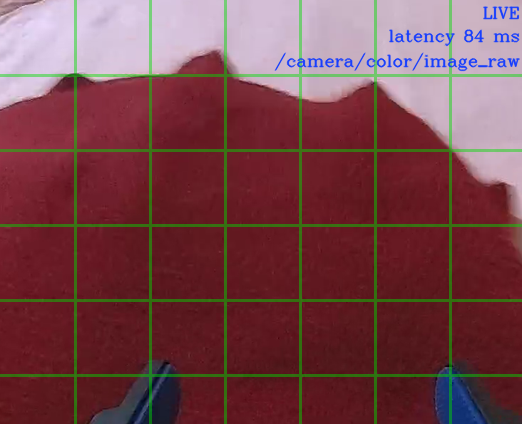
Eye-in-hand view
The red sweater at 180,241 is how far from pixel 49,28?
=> 24.8 in
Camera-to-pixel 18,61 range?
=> 20.4 in
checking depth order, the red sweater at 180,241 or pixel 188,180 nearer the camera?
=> the red sweater at 180,241
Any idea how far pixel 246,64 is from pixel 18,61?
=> 13.8 in
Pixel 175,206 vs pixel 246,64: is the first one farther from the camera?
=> no
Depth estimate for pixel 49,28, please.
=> 24.5 in
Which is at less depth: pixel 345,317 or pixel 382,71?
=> pixel 345,317
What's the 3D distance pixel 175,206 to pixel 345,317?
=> 3.8 in
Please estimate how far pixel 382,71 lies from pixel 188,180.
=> 9.4 in
